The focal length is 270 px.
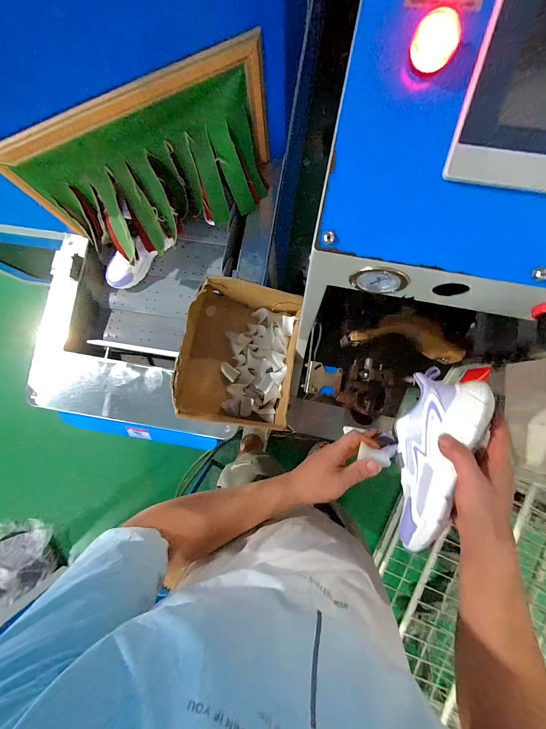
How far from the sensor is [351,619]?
0.293 metres

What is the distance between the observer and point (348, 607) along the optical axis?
0.303 m

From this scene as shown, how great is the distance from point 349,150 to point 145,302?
2.392 feet

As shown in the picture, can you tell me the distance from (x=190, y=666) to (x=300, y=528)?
223 mm

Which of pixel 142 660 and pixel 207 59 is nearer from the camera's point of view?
pixel 142 660

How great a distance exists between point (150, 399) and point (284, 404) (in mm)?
352

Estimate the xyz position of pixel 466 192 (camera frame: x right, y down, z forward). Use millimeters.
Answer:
(156, -139, 219)

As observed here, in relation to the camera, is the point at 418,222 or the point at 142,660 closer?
the point at 142,660

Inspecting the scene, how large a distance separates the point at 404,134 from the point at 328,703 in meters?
0.452

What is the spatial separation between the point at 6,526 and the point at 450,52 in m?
2.066

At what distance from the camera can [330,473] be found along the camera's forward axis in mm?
384

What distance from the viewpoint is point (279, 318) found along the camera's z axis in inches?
27.02

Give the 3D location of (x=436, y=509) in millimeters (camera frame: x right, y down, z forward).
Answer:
(205, 182, 342)

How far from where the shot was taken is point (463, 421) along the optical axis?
353 mm

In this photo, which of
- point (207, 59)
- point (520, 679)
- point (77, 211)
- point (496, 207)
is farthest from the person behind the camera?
point (77, 211)

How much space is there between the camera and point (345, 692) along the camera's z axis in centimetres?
22.7

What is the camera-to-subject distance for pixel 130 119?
546 mm

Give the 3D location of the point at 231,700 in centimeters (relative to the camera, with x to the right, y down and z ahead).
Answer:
(-2.7, 21.7, 17.6)

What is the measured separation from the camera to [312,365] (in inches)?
19.36

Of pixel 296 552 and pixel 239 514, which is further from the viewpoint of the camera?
pixel 239 514

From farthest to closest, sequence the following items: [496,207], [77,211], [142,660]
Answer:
[77,211], [496,207], [142,660]

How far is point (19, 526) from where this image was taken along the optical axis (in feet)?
4.375

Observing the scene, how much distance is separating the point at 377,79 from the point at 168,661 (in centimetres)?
43.9
